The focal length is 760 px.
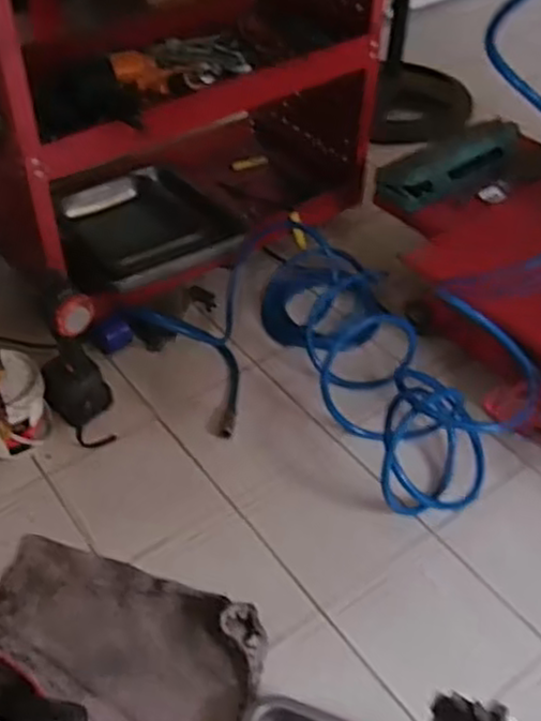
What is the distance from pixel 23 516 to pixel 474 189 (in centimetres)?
92.1

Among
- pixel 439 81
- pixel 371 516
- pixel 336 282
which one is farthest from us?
pixel 439 81

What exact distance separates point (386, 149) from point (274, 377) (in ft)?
2.962

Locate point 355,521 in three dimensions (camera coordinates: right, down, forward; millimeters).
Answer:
(115, 223, 1095)

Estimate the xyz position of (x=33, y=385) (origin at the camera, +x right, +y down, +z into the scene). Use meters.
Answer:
(-0.347, 0.036, 1.085)

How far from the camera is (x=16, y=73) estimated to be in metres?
0.934

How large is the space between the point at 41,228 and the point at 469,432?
686mm

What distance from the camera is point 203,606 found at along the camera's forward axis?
975 millimetres

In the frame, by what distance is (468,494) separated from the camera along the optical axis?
3.615 ft

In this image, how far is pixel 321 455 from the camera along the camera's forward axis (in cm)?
116.5

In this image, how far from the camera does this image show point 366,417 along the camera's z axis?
4.015 ft

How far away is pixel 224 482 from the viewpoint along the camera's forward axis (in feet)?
3.704

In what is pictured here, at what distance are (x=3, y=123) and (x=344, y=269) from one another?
1.918 ft

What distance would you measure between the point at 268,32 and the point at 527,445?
2.685 ft

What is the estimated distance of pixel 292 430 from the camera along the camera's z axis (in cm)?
119.3

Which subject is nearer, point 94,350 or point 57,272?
point 57,272

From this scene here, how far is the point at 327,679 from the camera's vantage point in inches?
36.75

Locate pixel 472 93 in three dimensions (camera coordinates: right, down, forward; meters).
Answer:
(0.468, -0.626, 1.811)

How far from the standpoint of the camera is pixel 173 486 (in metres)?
1.129

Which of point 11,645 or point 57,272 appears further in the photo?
point 57,272

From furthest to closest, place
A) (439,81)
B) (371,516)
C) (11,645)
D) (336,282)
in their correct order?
(439,81) → (336,282) → (371,516) → (11,645)

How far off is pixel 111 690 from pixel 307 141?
108.7cm
